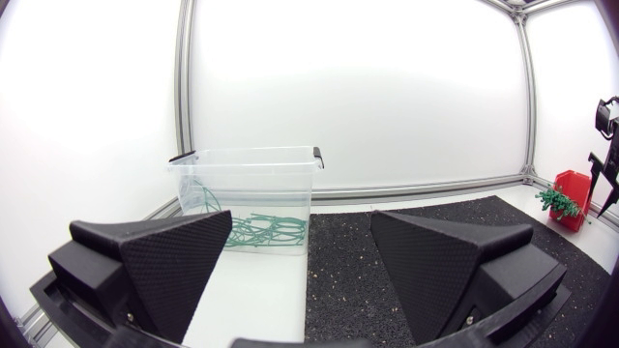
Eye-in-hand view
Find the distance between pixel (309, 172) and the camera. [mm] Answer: Approximately 320 millimeters.
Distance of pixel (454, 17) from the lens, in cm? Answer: Approximately 50.9 centimeters.
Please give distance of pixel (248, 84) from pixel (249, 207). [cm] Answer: Approximately 38.8 centimeters.
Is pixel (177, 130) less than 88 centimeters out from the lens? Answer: Yes.
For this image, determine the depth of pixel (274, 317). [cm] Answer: Approximately 22.6 centimeters.
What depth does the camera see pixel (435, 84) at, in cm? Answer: Approximately 56.6 centimeters.
